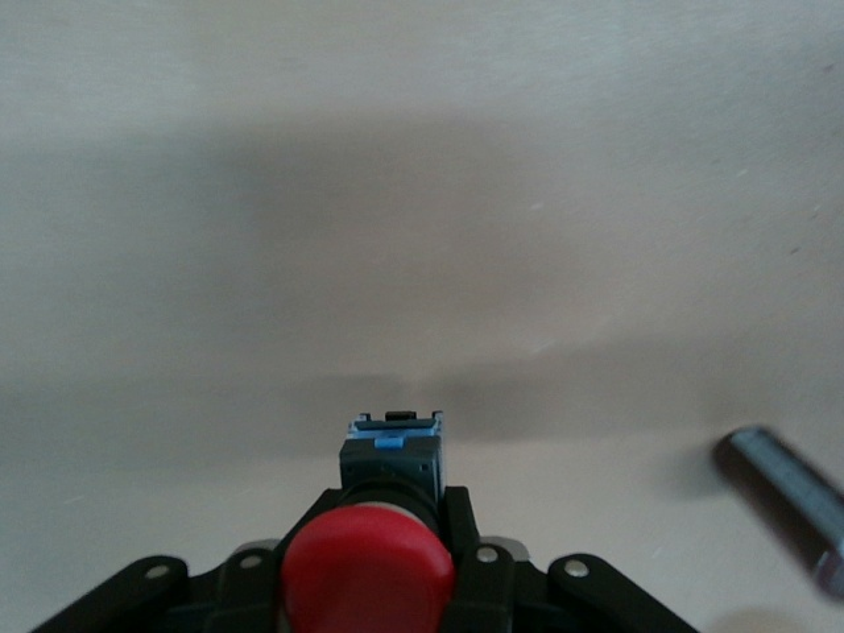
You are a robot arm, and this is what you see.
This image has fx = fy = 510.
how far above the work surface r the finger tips 54 millimeters
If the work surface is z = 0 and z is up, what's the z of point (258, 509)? 0 millimeters
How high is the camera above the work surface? 178 millimeters
